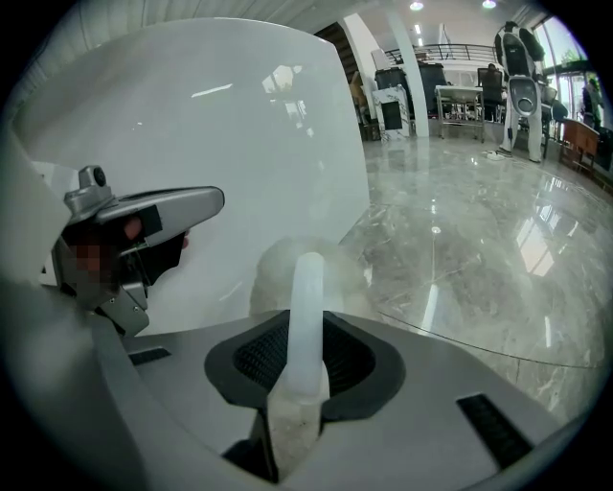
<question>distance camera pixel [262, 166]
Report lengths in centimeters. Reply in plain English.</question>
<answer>Measured from the camera, pixel [262, 166] is 23.2 centimeters away.</answer>
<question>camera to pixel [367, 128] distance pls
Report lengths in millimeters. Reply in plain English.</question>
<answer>Relative to the camera, pixel [367, 128] sits at a depth of 2228 millimeters.</answer>
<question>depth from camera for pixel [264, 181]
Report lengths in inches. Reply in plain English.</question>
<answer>The distance from the camera to pixel [264, 181] is 9.5 inches.</answer>
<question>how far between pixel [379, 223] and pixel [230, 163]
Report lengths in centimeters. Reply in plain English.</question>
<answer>Going straight from pixel [379, 223] to pixel [230, 163] covers 42.6 centimeters.</answer>
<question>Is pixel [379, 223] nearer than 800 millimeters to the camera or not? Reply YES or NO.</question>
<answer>YES.</answer>
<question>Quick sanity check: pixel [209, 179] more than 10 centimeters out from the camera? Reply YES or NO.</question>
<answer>YES.</answer>
